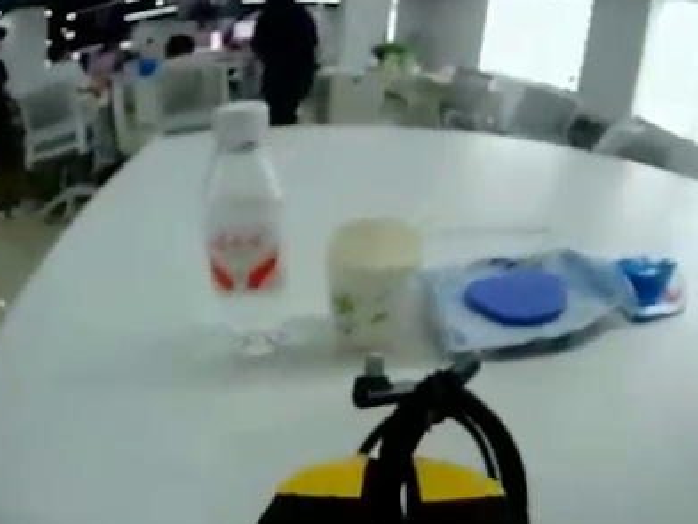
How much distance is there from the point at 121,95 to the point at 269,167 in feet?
11.401

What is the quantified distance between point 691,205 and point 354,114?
2.539 metres

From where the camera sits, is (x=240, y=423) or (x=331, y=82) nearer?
(x=240, y=423)

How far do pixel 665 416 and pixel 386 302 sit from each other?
0.261 metres

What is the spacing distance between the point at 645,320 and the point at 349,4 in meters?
5.857

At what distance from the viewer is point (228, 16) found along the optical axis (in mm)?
2571

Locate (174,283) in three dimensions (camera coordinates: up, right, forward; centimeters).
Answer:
(-1.8, -17.4, 34.8)

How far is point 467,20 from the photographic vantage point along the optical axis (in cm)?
401.5

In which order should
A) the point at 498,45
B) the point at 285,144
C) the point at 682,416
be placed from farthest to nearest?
the point at 498,45 → the point at 285,144 → the point at 682,416

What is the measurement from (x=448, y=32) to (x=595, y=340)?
5413 millimetres

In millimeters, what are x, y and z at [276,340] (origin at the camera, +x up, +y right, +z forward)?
(-60, -58, 287)

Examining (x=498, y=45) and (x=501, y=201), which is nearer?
(x=501, y=201)

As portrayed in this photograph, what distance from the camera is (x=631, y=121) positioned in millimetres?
2083

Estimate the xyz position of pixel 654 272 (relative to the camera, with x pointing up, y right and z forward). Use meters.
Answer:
(-0.003, 0.367, 0.347)

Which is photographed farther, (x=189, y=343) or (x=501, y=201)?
(x=501, y=201)

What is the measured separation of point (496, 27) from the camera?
3.540 m

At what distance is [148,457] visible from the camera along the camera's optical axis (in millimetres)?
191

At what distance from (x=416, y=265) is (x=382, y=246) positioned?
29 millimetres

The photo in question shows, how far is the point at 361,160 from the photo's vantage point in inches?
27.39

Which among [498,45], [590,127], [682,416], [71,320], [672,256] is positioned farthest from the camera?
[498,45]

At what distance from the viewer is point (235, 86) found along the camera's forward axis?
2625 millimetres

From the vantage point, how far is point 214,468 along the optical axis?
192mm

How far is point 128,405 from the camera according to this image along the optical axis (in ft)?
0.732
